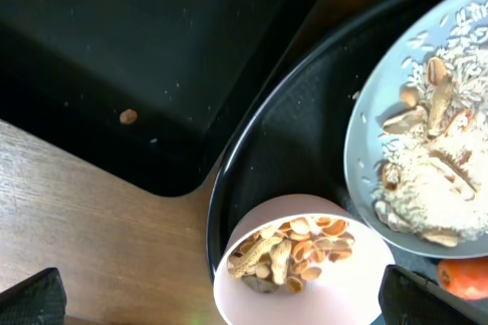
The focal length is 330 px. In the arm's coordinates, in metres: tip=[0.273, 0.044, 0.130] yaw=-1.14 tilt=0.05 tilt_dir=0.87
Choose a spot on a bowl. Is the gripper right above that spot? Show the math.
Bowl: at (307, 319)
Where the gripper would land: (226, 152)
Error right in the image ~ 0.065 m
Error up in the image ~ -0.140 m
Image right, in the arm's axes = (cos(yaw), sin(yaw)) = (cos(-1.14), sin(-1.14)) = (0.418, -0.909)
Image up, in the arm's axes = (-sin(yaw), cos(yaw)) = (0.909, 0.418)
Move = error right * image right + error up * image up = 0.065 * (0.418, -0.909) + (-0.140) * (0.909, 0.418) = (-0.100, -0.118) m
New position = tip + move = (0.273, 0.044) + (-0.100, -0.118) = (0.173, -0.074) m
Length of the move = sqrt((-0.100)**2 + (-0.118)**2) = 0.155 m
Lined up (within 0.02 m)? 0.155 >= 0.02, so no
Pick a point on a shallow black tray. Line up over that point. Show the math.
Shallow black tray: at (57, 56)
Where the gripper would land: (226, 152)
Error right in the image ~ -0.109 m
Error up in the image ~ 0.051 m
Image right, in the arm's axes = (cos(yaw), sin(yaw)) = (cos(-1.14), sin(-1.14)) = (0.418, -0.909)
Image up, in the arm's axes = (-sin(yaw), cos(yaw)) = (0.909, 0.418)
Move = error right * image right + error up * image up = -0.109 * (0.418, -0.909) + 0.051 * (0.909, 0.418) = (0.001, 0.120) m
New position = tip + move = (0.273, 0.044) + (0.001, 0.120) = (0.274, 0.164) m
Length of the move = sqrt(0.001**2 + 0.120**2) = 0.120 m
Lined up to begin with (within 0.02 m)? 0.120 >= 0.02, so no
